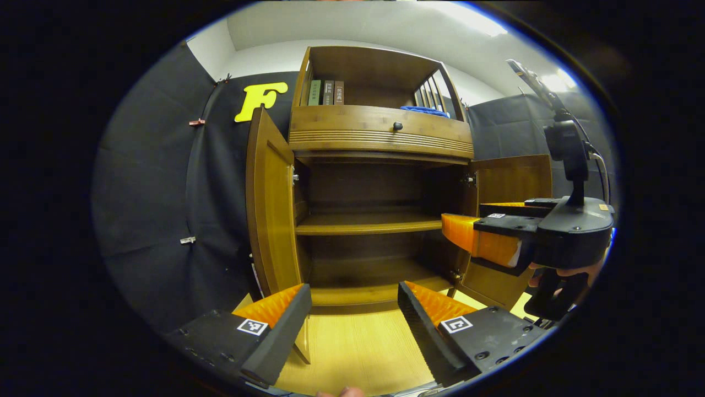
depth of the spot at (x=431, y=185)	71.3 cm
distance between the spot at (x=368, y=140) and the spot at (x=467, y=129)	34.3 cm
the spot at (x=329, y=79) distance from lens	67.4 cm
depth to the spot at (x=377, y=208)	78.1 cm
the spot at (x=362, y=296) depth estimate	53.3 cm
estimated depth of the spot at (x=451, y=152)	42.9 cm
real distance the spot at (x=329, y=79) to the spot at (x=431, y=185)	76.6 cm
distance from camera to the spot at (x=467, y=129)	43.1 cm
